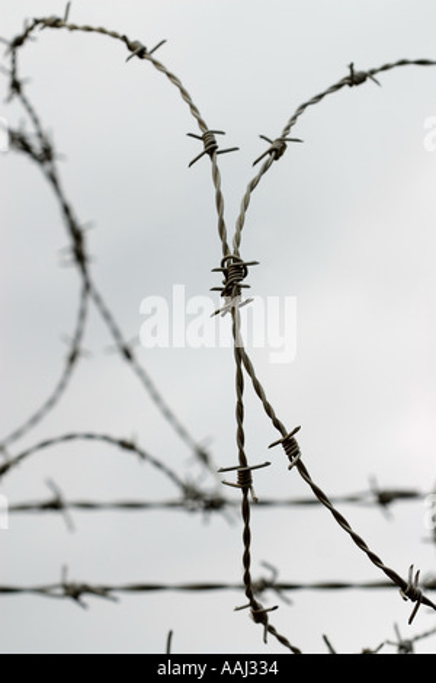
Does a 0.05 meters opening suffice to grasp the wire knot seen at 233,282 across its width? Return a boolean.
true
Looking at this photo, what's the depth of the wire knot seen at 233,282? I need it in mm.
Approximately 946 millimeters.
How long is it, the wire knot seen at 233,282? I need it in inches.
That's around 1.6 inches.
